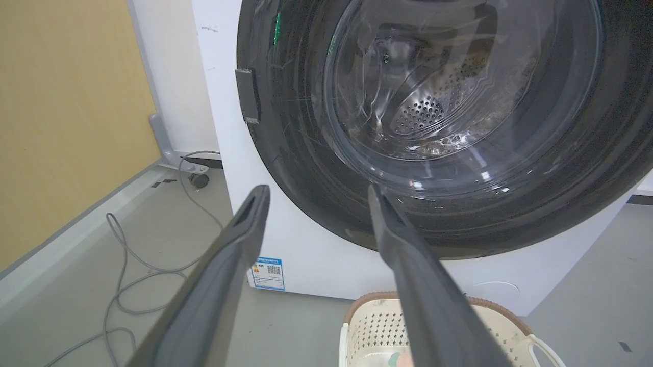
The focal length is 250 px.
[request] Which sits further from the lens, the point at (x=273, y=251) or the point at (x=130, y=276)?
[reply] The point at (x=130, y=276), I'd say.
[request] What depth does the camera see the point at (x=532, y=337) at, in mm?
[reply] Its depth is about 357 mm.
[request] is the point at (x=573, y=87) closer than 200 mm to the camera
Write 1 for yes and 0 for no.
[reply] 0
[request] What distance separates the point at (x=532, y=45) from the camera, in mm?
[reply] Roughly 281 mm from the viewpoint.
